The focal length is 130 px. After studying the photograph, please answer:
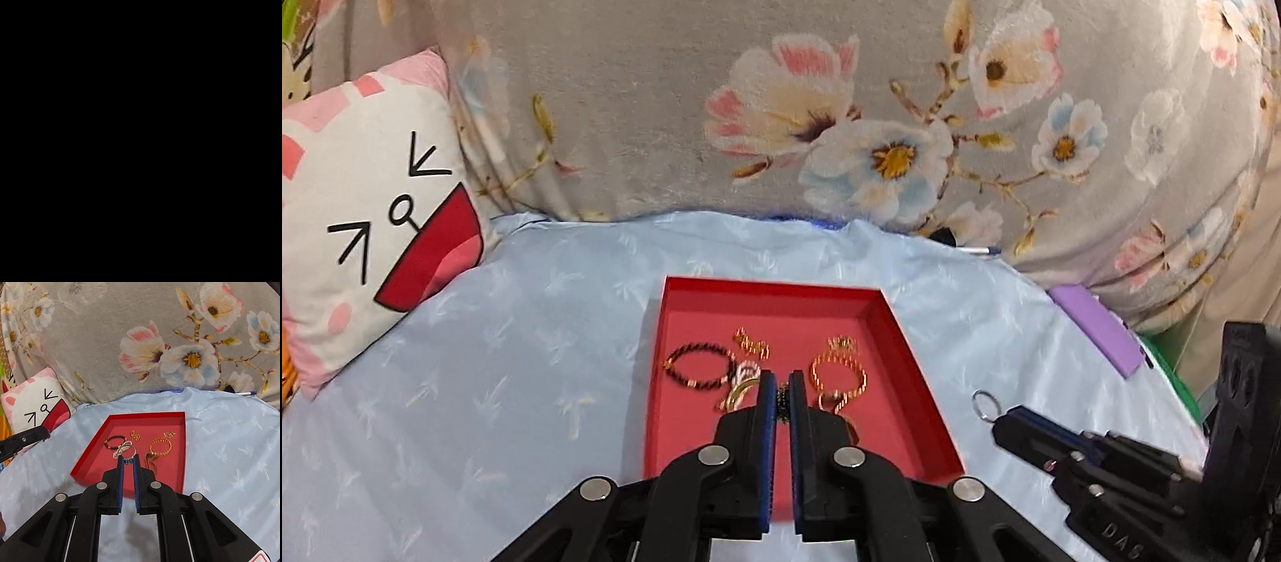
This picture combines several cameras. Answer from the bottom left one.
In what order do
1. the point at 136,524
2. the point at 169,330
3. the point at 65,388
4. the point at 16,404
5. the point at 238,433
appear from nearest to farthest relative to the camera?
the point at 136,524
the point at 238,433
the point at 169,330
the point at 16,404
the point at 65,388

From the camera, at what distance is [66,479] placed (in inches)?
11.99

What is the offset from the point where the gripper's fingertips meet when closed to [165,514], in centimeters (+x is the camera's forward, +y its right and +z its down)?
(-7.7, 2.2, 0.1)

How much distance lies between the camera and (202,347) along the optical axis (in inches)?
14.10

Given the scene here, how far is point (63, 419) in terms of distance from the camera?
558mm

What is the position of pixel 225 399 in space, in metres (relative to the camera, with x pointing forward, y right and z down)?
(0.389, 0.297, -0.080)

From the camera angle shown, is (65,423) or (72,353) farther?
(65,423)

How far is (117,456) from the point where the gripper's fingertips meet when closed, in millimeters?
218

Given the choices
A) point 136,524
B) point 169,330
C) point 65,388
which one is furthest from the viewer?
point 65,388

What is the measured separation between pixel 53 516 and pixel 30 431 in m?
0.13

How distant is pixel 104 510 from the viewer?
0.191ft

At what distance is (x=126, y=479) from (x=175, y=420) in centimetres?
21.4

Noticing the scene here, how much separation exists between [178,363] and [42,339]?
60.7cm

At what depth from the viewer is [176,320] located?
30.9cm

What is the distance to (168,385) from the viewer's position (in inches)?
20.07

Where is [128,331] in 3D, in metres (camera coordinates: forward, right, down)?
(0.370, -0.030, -0.301)

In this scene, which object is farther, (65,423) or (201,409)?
(65,423)

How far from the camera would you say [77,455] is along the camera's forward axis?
14.91 inches

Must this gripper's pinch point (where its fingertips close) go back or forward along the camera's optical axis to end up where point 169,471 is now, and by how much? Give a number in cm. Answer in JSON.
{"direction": "forward", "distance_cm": 15.0}

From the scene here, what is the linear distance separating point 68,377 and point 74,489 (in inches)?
20.39

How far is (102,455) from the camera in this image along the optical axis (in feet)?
1.17

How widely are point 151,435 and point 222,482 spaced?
231mm

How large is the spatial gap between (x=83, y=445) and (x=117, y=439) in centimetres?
12.0

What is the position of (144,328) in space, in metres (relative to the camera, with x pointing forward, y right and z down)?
(0.353, 0.021, -0.301)

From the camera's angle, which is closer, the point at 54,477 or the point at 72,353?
the point at 54,477

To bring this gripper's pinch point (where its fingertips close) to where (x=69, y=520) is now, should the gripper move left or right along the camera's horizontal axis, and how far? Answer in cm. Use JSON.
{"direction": "left", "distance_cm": 2.7}

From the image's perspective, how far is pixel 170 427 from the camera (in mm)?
392
